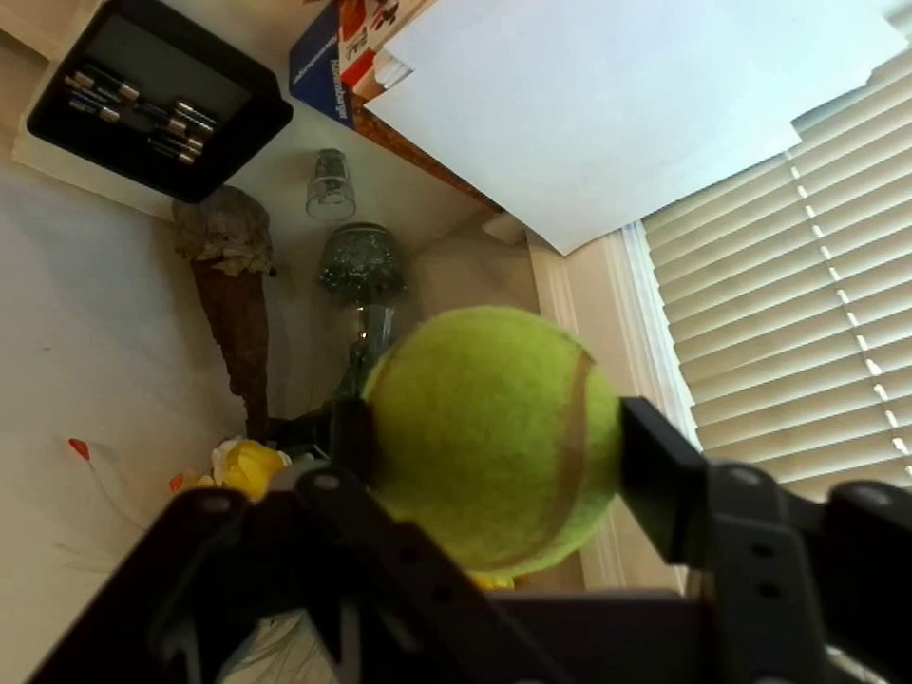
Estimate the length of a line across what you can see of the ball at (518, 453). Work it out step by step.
Actual span ≈ 5.8 cm
Endpoints: (389, 352), (601, 519)
Span in pixels = √((601 - 389)² + (519 - 352)²) = 270 px
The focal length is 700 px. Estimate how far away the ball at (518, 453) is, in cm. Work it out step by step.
Depth = focal length · actual span / span in pixels = 700 · 5.8 / 270 = 15.0 cm
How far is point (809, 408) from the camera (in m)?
0.525
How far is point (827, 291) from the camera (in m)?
0.531
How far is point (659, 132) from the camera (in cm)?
55.2
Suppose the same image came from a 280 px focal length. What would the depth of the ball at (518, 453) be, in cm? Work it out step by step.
Depth = focal length · actual span / span in pixels = 280 · 5.8 / 270 = 6.0 cm
